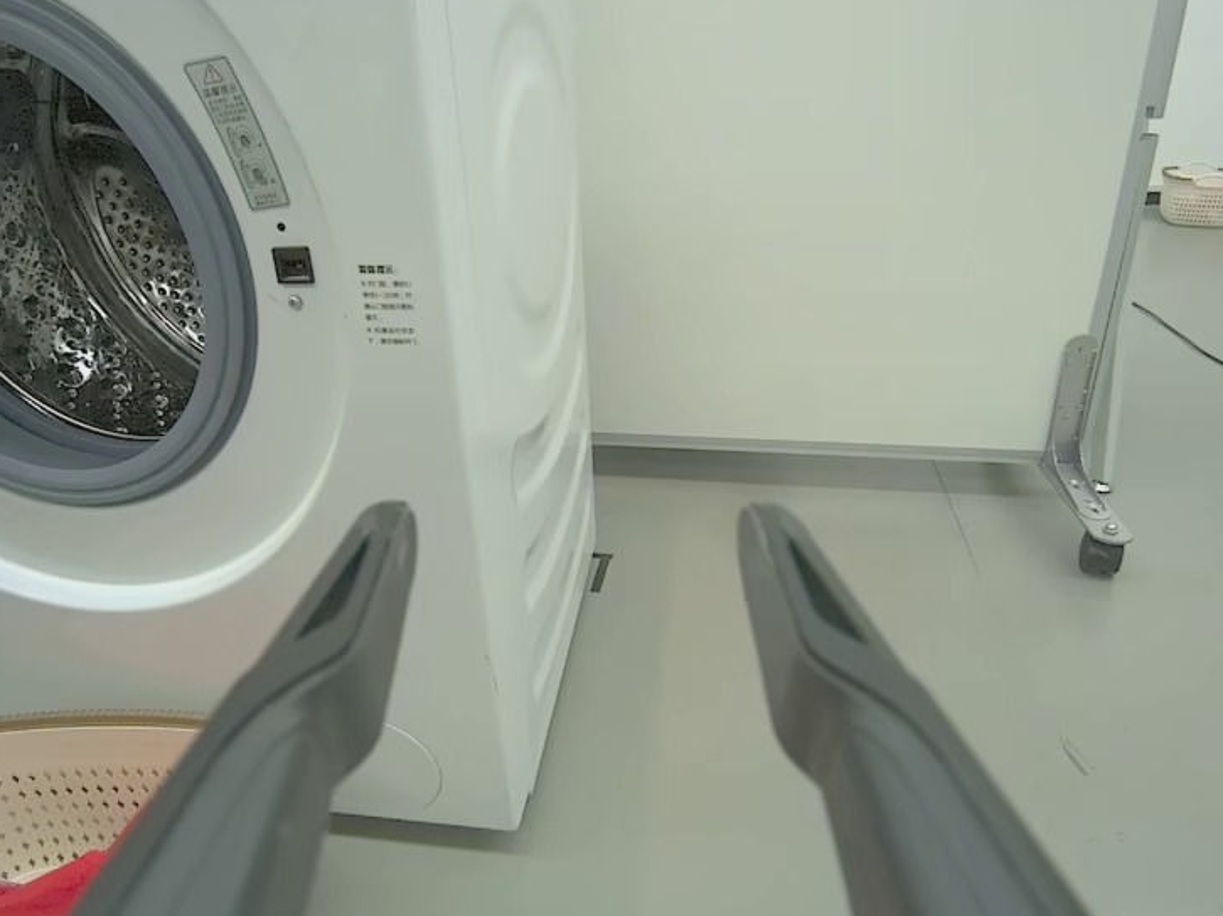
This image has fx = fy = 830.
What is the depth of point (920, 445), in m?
1.076
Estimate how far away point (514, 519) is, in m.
0.614
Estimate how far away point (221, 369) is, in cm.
50.8
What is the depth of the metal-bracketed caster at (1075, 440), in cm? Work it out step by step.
True span ≈ 26.6 cm
Endpoints: (1063, 360), (1097, 575)
Span in the image = √((1097 - 1063)² + (575 - 360)²) = 218 px
Distance from the camera = focal length × true span / span in the image = 830 × 26.6 / 218 = 101.3 cm
